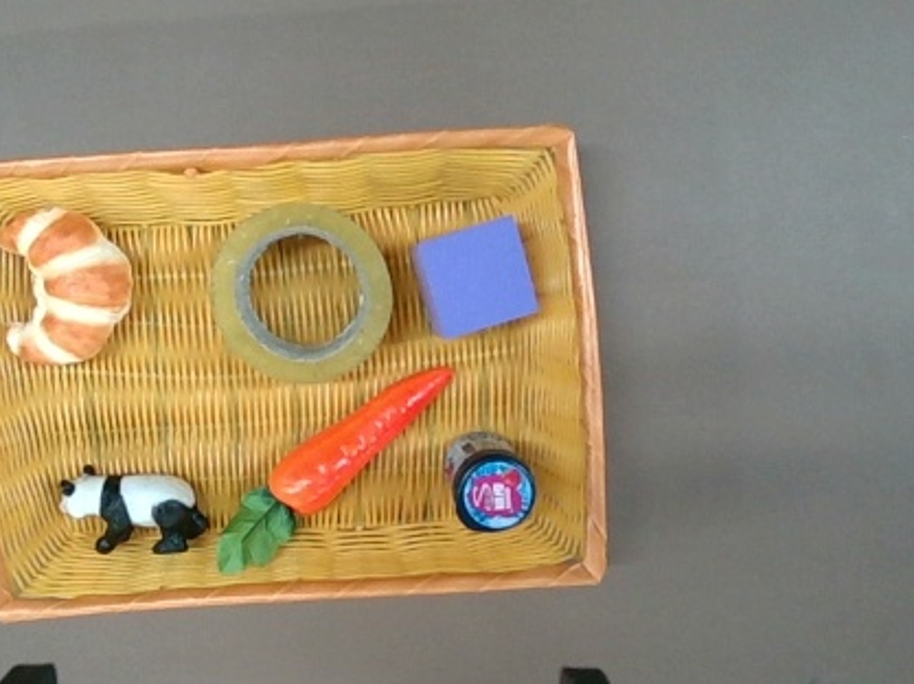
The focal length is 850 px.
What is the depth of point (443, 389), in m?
0.578
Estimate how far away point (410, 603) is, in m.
0.604
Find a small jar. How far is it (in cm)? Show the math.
Location: (494, 485)
Edges: (455, 491), (529, 469)
Apparent size = sqrt((529 - 455)^2 + (491 - 469)^2) = 77 px
True size ≈ 4.5 cm
Distance from the camera = focal length * true size / apparent size = 850 * 4.5 / 77 = 49.7 cm
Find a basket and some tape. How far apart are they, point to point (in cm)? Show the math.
Basket: at (167, 400), depth ≈ 58.5 cm
Tape: at (290, 360), depth ≈ 53.8 cm
Offset in the image plane ≈ 9.2 cm
Depth offset = 58.5 - 53.8 = 4.7 cm
Straight-line distance = sqrt(offset in the image plane^2 + depth offset^2) = sqrt(9.2^2 + 4.7^2) = 10.3 cm
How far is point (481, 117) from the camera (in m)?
0.567
